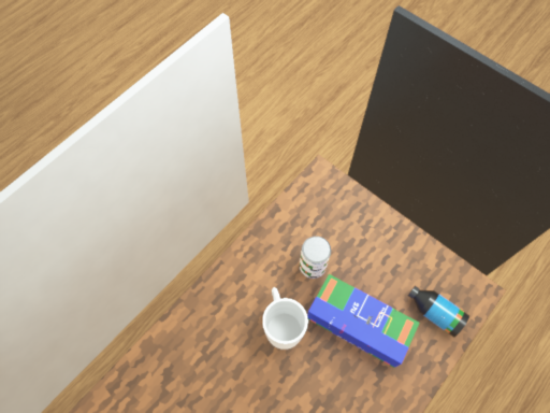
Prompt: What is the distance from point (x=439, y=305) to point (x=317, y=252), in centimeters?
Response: 30.4

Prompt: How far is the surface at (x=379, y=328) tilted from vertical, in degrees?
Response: 90

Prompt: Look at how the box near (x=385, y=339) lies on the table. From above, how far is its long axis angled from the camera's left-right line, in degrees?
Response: 30

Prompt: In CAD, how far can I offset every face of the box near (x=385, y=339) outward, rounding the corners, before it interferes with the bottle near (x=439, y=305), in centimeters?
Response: 3.5

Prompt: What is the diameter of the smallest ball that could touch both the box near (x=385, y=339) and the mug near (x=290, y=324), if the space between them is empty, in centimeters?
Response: 1.3

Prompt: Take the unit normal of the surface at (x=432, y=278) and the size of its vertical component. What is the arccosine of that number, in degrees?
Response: 0

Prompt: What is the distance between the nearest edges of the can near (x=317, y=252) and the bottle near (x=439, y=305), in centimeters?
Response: 20.0

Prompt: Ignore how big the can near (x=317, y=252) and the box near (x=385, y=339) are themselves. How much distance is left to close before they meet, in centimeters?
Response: 1.9

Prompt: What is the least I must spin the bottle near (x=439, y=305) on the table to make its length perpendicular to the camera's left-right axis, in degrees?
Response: 52

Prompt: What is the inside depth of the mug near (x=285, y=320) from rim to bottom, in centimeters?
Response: 10.6

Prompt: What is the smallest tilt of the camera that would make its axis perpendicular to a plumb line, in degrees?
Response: 65

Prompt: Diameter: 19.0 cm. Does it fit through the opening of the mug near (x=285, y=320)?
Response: no

